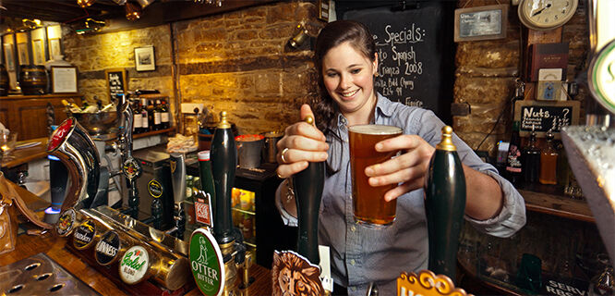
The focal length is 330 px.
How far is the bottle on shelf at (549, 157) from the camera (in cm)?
233.2
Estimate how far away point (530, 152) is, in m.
2.373
